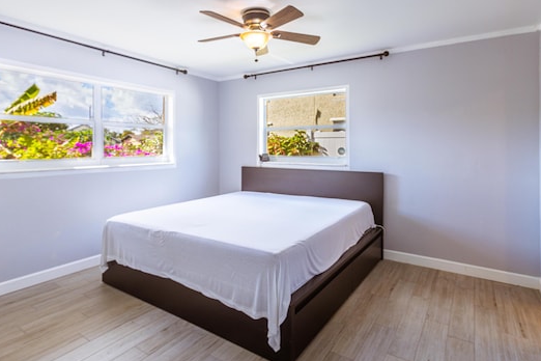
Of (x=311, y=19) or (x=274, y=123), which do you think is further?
(x=274, y=123)

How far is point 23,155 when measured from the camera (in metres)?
3.07

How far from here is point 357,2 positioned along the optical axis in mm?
2410

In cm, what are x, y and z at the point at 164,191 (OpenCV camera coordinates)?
(-148, 15, 430)

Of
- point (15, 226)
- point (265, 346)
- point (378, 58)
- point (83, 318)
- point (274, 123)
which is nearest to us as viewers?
point (265, 346)

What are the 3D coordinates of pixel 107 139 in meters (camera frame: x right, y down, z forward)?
(-1.97, -0.50, 3.72)

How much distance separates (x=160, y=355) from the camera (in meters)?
2.06

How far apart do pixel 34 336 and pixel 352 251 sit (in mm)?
2582

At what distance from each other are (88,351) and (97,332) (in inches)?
8.4

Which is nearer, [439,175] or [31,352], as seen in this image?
[31,352]

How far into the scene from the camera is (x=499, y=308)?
2609 mm

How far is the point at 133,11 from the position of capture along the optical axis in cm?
260

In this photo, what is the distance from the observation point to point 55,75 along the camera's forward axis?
3.15 metres

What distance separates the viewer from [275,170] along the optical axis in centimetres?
447

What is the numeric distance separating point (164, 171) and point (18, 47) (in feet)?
6.64

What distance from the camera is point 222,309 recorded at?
2174mm

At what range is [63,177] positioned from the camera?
10.6 ft

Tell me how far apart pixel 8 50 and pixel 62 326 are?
2.47 m

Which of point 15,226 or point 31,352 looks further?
point 15,226

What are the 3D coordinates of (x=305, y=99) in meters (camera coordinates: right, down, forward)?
(0.50, -1.17, 4.36)

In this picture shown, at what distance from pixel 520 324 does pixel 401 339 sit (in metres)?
1.00

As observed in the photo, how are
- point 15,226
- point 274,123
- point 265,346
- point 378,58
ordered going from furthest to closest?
1. point 274,123
2. point 378,58
3. point 15,226
4. point 265,346

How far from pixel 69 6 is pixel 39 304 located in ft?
8.31
